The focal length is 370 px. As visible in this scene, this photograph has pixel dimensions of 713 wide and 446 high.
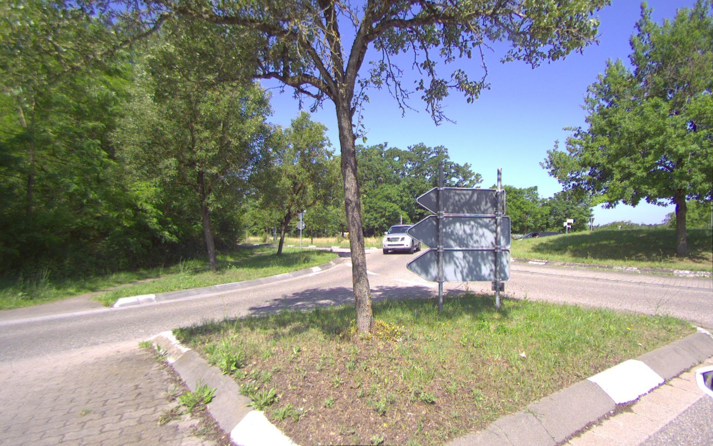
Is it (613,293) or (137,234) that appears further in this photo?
(137,234)

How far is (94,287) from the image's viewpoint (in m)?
10.0

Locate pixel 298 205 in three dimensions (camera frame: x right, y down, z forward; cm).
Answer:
(-312, -101, 1891)

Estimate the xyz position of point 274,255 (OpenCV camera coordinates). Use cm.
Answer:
(-422, 142, 1815)

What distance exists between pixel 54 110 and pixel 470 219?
14.2 metres

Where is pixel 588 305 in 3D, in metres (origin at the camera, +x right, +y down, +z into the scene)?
(3.83, 1.28, 6.12)

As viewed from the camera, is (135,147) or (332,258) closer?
(135,147)

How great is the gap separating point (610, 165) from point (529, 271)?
178 inches

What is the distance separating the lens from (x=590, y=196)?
503 inches

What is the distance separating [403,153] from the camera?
78.6m

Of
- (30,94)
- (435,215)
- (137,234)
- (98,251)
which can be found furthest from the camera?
(137,234)

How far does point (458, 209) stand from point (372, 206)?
59.0 m

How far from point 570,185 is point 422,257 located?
12767 millimetres

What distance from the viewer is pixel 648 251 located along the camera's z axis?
1402 cm

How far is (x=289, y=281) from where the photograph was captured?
10530mm

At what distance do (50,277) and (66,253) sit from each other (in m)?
1.33

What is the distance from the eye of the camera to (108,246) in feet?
46.4

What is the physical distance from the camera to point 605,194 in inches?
486

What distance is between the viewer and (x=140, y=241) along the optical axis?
16161 mm

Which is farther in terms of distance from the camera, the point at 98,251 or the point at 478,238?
the point at 98,251

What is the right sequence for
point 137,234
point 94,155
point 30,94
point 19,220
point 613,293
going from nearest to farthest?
point 30,94 < point 613,293 < point 19,220 < point 94,155 < point 137,234

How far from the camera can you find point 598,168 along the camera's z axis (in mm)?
15802

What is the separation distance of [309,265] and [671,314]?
1071 centimetres
